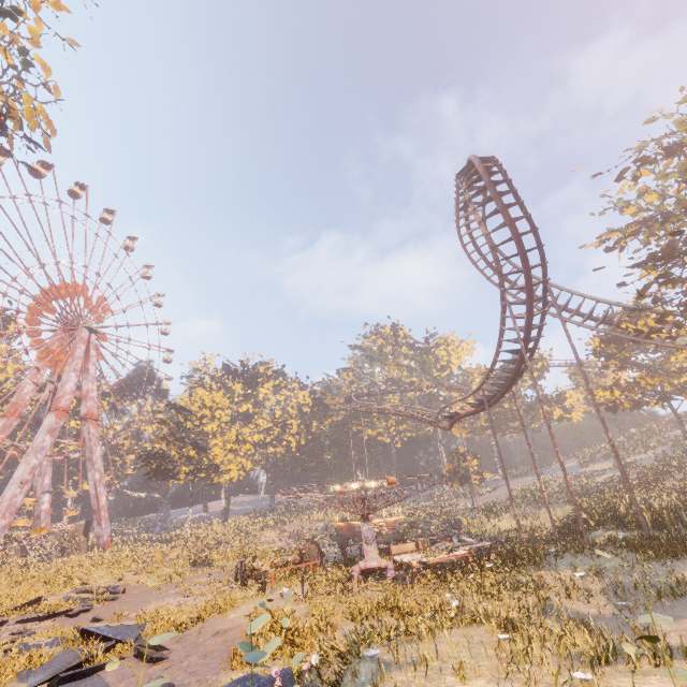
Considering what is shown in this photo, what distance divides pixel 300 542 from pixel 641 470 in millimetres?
36337

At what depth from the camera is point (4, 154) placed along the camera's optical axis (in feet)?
129

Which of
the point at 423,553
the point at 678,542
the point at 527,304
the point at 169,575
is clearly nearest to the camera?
the point at 678,542

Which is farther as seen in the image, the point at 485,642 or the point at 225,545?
the point at 225,545

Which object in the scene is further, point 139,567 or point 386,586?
point 139,567

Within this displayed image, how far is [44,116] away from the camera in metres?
15.1

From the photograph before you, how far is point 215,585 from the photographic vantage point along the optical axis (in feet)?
52.5

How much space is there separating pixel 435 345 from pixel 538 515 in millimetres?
46794

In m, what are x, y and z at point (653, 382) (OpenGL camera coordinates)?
(27.65, -3.50, -30.67)

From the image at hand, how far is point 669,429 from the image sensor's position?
51281 millimetres

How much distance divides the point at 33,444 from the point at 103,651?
119 feet

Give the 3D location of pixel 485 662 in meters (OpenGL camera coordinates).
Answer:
(2.28, -5.12, -5.51)

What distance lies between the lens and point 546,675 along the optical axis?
4.97m

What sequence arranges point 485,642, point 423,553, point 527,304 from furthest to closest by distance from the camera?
1. point 527,304
2. point 423,553
3. point 485,642

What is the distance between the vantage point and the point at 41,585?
2205 centimetres

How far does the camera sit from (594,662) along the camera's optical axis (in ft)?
16.4

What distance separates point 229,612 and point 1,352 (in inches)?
3064

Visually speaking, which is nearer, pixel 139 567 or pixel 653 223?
pixel 653 223

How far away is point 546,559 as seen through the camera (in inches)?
493

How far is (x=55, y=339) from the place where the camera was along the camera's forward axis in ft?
137

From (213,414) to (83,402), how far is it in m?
15.5

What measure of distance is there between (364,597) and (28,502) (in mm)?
44748

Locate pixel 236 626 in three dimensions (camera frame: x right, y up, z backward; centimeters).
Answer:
(-331, -876, -1064)
